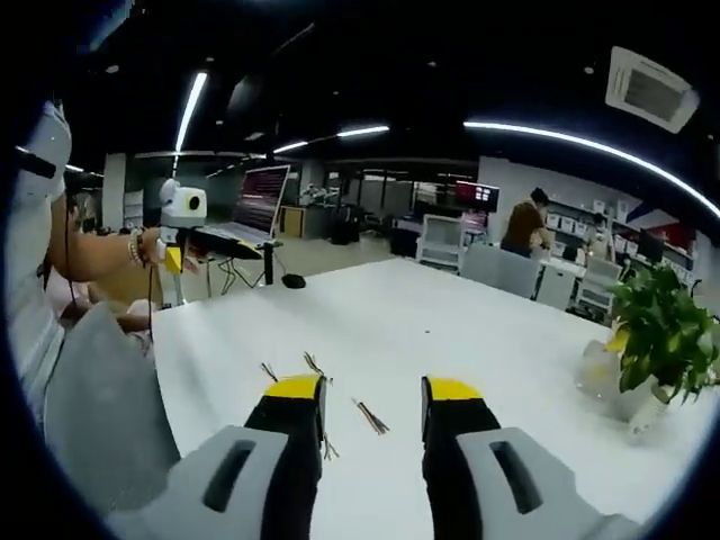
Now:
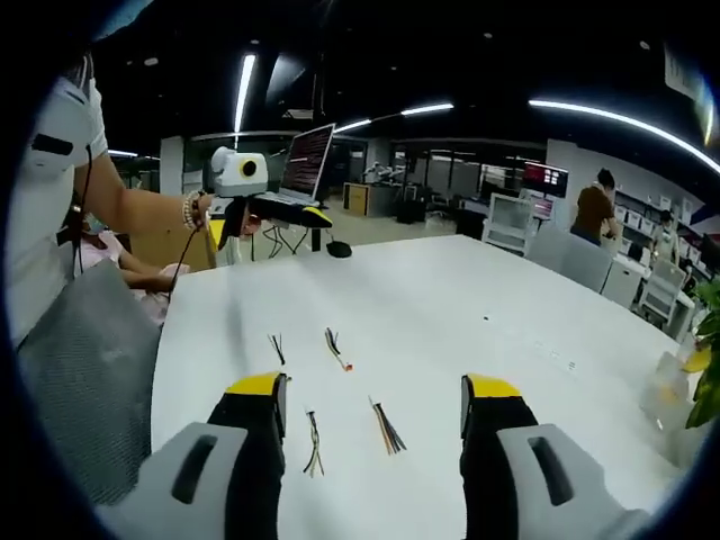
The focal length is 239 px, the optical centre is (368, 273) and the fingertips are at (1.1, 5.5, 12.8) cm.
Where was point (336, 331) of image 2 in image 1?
[313, 353]
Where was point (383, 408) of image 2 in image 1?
[365, 405]
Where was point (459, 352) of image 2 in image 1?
[416, 361]
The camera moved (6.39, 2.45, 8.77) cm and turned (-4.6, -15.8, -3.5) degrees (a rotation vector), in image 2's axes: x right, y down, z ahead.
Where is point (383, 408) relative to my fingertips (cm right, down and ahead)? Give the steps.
Match in image 1: (365, 405)
Lens distortion: large, but it has little effect on this depth
Corrected for the turn = (365, 405) rotated by (4.6, 15.8, 3.5) degrees = (424, 386)
Shift in x = 424 − 383 = 41 px
Pixels from centre = 424 − 368 = 56 px
Depth = (focal length × move right − pixels from centre × move ahead) ÷ shift = (239 × 6.39 − 56 × 8.77) ÷ 41 = (1527.21 − 491.12) ÷ 41 = 1036.09 ÷ 41 = 25.3 cm
Right of the camera ≈ 1.7 cm
Down from the camera ≈ 16.2 cm
From the fingertips = (right, down, depth) − fingertips = (1.7, 16.2, 25.3) − (1.1, 5.5, 12.8) = (0.6, 10.7, 12.5) cm
Between the fingers? no
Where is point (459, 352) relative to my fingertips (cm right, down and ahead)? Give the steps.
Match in image 1: (416, 361)
Lens distortion: too large to triangulate
Depth ≈ 34.9 cm
Right of the camera ≈ 14.6 cm
Down from the camera ≈ 12.7 cm
From the fingertips = (right, down, depth) − fingertips = (14.6, 12.7, 34.9) − (1.1, 5.5, 12.8) = (13.5, 7.2, 22.1) cm
Between the fingers? no
